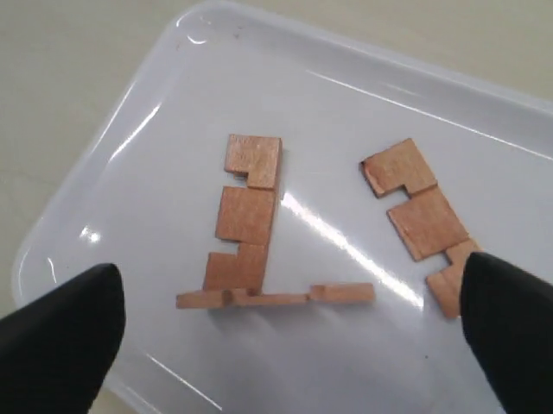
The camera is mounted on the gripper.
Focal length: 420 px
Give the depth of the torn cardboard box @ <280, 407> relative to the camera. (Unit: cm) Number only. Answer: No torn cardboard box in this image.
